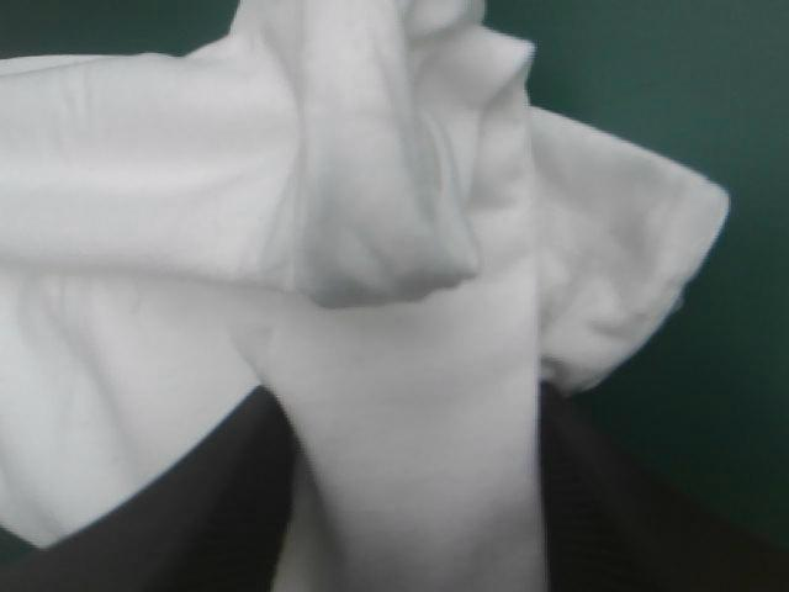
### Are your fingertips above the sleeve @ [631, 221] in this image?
no

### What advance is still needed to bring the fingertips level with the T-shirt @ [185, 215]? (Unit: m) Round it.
roughly 0.02m

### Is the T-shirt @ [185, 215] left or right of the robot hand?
left

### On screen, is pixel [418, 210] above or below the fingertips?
above

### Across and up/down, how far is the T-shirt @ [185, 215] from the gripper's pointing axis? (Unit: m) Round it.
left 0.04m, then up 0.04m

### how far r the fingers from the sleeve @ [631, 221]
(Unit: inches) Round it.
roughly 2in

